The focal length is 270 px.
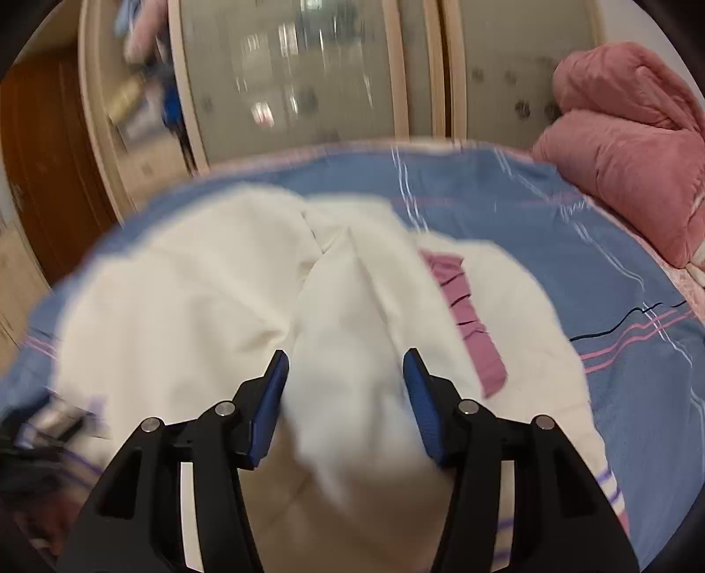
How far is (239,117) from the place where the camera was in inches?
32.08

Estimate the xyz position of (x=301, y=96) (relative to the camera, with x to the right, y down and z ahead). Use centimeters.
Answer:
(-17.0, -69.1, 78.8)

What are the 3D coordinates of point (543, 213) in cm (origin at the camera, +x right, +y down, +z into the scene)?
(38.2, -14.7, 41.5)

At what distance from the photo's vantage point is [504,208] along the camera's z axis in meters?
0.429

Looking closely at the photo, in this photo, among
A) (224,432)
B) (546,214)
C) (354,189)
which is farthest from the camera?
(354,189)

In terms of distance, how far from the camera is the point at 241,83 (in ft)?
2.376

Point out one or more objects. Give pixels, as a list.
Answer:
- pink quilt (626, 146)

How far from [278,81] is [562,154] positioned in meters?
0.957

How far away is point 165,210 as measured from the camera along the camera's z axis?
607 millimetres

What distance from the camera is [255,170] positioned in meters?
0.768

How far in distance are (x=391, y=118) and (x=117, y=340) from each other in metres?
1.026

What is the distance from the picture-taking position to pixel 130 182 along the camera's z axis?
95.6 cm

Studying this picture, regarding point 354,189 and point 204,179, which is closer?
point 354,189

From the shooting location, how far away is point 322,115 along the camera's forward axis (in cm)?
84.1

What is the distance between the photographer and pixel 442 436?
0.062 m

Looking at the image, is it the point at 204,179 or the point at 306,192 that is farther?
the point at 204,179

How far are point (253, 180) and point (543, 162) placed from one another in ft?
2.919

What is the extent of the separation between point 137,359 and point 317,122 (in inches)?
38.67
